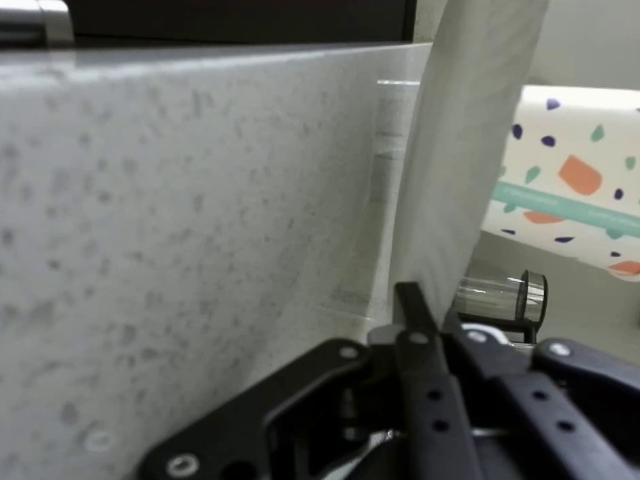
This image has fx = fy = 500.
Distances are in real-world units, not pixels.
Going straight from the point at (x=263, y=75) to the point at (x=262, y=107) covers 0.7 centimetres.
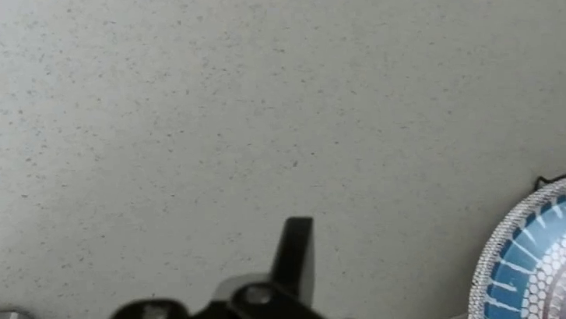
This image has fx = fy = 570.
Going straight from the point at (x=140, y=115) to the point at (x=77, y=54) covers 7.2 centimetres.
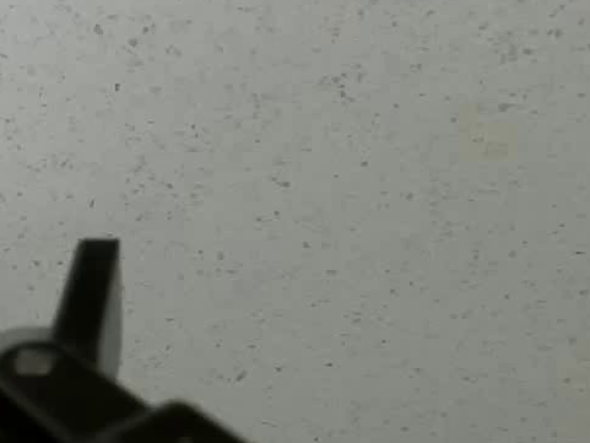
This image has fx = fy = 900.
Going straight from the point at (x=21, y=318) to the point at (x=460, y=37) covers 25.9 centimetres.
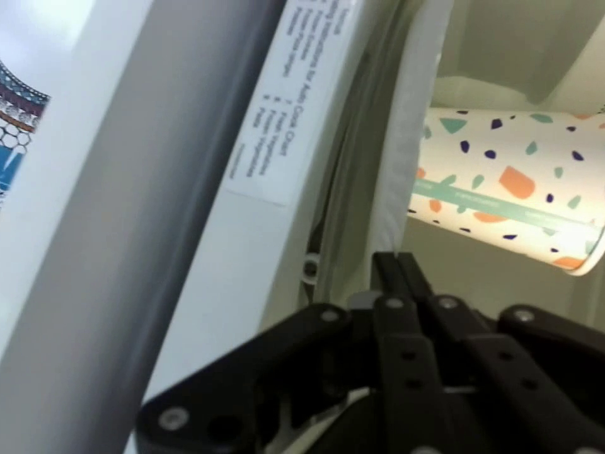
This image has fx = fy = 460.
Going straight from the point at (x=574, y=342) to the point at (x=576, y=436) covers 4.1 centimetres.
